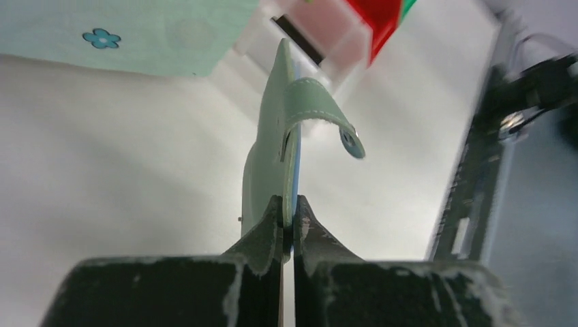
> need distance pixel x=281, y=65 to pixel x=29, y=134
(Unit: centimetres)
26.1 centimeters
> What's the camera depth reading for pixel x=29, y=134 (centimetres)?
26.8 centimeters
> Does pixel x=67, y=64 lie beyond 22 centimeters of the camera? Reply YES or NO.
YES
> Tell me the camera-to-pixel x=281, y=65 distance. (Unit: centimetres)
16.0 centimeters
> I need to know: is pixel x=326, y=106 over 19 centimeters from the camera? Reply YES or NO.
NO
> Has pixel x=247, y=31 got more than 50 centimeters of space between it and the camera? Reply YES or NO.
NO
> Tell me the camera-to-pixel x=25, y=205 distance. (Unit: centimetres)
25.7 centimeters
